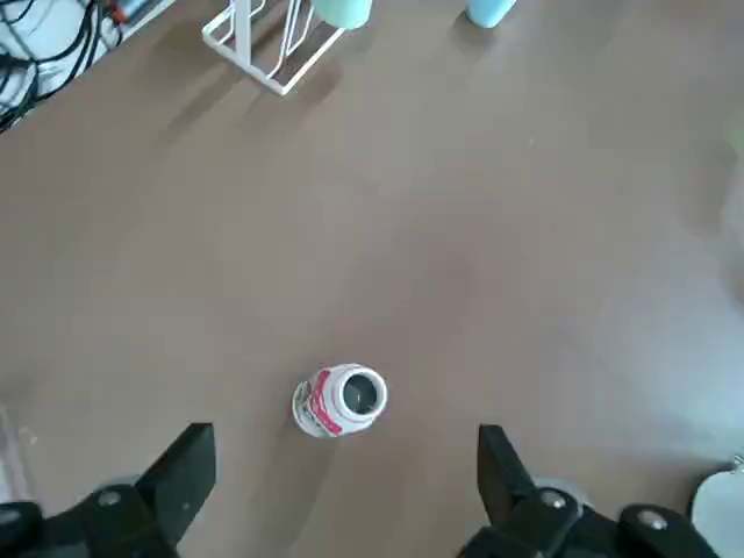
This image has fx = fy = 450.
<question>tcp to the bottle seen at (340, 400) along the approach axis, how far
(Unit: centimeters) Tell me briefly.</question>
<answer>Around 15.9 centimetres forward.</answer>
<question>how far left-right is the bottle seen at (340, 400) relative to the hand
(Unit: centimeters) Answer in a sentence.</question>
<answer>I'd say 1.9 centimetres left.</answer>
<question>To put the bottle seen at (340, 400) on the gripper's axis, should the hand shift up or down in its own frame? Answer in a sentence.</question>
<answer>Shift down.</answer>
